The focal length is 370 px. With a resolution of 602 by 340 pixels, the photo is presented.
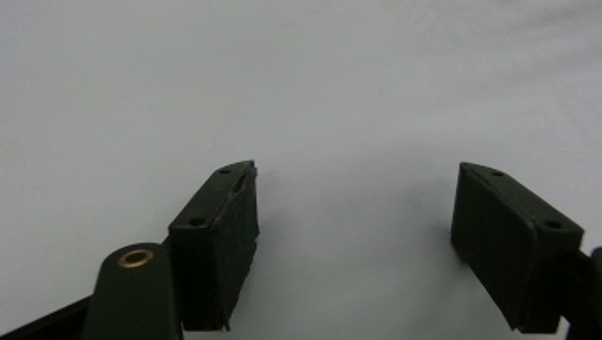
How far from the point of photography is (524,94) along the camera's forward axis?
144mm

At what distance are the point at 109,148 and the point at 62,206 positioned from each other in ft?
0.090

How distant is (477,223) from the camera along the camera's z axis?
0.086 metres

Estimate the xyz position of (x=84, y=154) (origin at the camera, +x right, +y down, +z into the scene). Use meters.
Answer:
(-0.086, -0.006, 0.150)

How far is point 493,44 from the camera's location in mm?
157

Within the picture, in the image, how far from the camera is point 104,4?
0.191 m

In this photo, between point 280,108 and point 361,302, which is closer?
point 361,302

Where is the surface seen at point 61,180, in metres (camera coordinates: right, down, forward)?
(-0.093, 0.004, 0.146)

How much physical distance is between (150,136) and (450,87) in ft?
0.410

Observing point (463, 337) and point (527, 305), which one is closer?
point (527, 305)

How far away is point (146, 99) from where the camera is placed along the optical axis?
0.523 feet

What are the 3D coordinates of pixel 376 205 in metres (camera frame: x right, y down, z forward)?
(0.027, 0.013, 0.129)

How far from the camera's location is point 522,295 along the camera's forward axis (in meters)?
0.069

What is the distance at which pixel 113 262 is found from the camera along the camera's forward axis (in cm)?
6.5

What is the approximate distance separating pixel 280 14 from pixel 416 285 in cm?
13.7

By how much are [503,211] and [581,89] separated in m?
0.107

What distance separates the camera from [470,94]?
0.479ft

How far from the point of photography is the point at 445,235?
0.354 feet

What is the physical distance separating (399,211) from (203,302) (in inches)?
3.03

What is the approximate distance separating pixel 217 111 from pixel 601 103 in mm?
156

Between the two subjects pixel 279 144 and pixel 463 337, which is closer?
pixel 463 337

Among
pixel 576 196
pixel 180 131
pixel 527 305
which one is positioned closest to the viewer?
pixel 527 305

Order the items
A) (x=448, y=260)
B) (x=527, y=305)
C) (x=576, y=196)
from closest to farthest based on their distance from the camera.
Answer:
(x=527, y=305), (x=448, y=260), (x=576, y=196)
